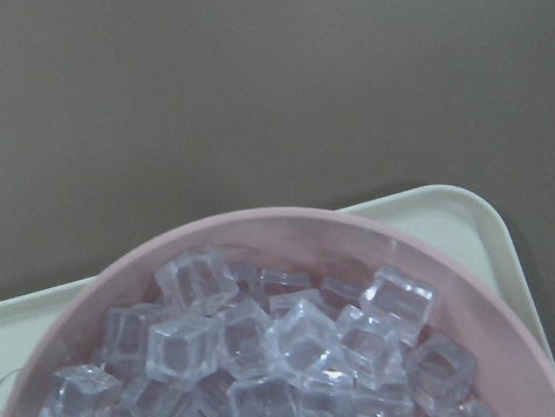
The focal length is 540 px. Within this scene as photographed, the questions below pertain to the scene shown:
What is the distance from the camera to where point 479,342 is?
0.726ft

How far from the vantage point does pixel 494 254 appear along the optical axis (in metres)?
0.29

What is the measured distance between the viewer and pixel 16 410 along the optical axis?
0.623ft

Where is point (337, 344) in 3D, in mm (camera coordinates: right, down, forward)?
(24, 55, 224)

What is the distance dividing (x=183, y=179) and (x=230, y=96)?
0.05m

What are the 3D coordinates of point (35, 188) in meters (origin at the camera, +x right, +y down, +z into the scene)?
(-0.135, -0.011, 0.296)

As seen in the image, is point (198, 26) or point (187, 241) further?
point (198, 26)

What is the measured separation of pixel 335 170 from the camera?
30.1 centimetres

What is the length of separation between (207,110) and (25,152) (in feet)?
0.35

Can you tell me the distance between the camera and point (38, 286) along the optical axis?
11.41 inches

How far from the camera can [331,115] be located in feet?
1.00

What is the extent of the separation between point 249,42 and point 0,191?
0.540ft

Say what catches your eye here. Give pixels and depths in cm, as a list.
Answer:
- ice (300, 344): 22.2 cm

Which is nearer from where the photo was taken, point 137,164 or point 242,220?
point 242,220

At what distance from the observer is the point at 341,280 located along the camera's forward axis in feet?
0.80

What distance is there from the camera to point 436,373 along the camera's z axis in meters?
0.23

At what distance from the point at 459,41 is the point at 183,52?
157 millimetres
